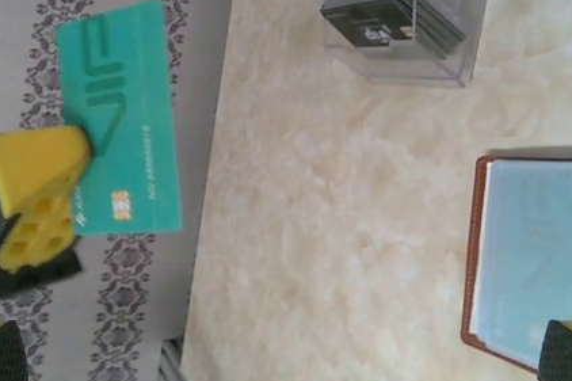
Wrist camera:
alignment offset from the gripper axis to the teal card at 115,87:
left 63 millimeters and up 5 millimeters
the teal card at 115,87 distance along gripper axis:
124 millimeters
